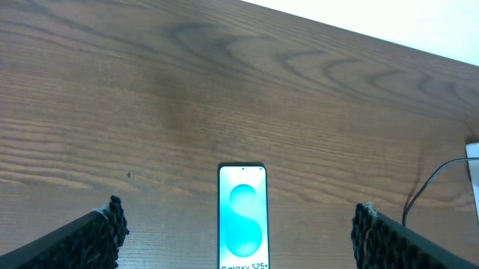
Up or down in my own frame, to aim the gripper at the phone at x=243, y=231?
Down.
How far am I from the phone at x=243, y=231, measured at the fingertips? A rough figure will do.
274 millimetres.
